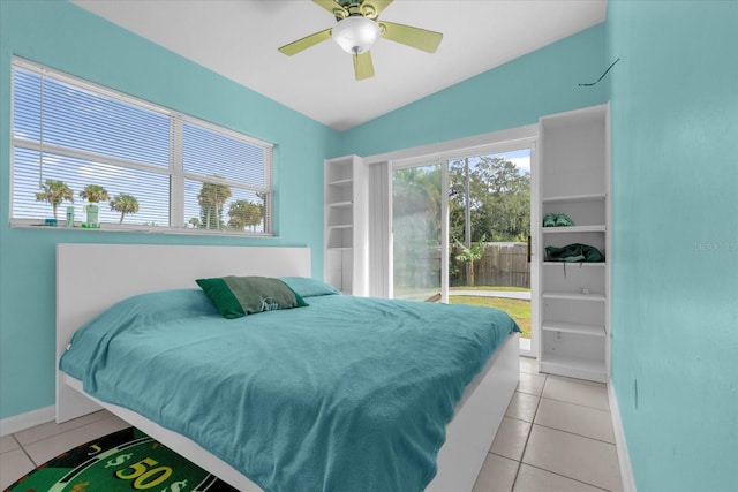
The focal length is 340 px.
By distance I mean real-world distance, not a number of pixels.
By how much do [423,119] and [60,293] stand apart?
3.65m

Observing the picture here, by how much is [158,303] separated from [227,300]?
1.39ft

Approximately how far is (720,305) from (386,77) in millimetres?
3446

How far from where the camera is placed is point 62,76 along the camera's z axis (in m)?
2.28

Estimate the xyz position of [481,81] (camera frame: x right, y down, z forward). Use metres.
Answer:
(1.20, -1.76, 3.58)

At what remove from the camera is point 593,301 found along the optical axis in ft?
10.0

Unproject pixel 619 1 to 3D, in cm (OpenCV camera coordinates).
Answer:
(147, -143, 197)

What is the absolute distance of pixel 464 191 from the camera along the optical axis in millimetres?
3965

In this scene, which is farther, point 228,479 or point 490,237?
point 490,237

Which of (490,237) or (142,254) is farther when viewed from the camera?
(490,237)

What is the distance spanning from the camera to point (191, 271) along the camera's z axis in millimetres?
2822

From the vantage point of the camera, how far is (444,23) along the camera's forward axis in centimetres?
278

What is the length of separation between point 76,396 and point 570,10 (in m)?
4.65

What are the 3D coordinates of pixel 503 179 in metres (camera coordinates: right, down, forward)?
(1.49, -0.74, 3.72)

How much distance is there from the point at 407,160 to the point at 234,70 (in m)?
2.18

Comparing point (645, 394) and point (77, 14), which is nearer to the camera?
point (645, 394)

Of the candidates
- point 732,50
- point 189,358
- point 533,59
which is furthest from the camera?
point 533,59

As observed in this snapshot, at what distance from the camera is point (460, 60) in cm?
332

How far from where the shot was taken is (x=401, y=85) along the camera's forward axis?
3666mm

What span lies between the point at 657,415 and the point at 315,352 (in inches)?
47.6

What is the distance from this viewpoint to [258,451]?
1030mm

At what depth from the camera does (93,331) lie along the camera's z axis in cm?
202

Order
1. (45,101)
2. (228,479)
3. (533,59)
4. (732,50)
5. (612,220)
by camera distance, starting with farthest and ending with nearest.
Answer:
(533,59) > (612,220) > (45,101) > (228,479) > (732,50)
